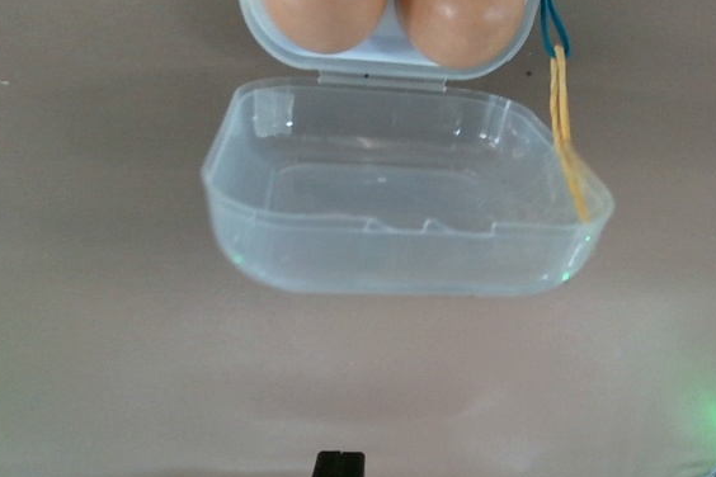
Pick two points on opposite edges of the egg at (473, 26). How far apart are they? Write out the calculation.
Physical size ≈ 3.8 cm
Edges: (403, 26), (519, 26)
Size in the image = 519 − 403 = 116 px
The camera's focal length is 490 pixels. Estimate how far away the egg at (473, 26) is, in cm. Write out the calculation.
Depth = focal length × physical size ÷ size in the image = 490 × 3.8 ÷ 116 = 16.1 cm
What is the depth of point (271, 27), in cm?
16.0
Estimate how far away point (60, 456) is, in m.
0.418
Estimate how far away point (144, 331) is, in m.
0.318
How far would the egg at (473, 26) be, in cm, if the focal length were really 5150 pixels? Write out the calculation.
Depth = focal length × physical size ÷ size in the image = 5150 × 3.8 ÷ 116 = 168.7 cm
